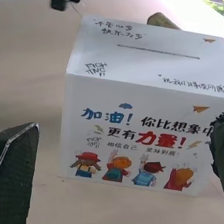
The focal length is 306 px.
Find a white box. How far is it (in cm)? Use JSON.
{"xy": [154, 117], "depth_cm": 29.9}
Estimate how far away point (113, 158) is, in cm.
33.7
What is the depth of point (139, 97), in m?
0.28
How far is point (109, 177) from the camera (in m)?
0.36
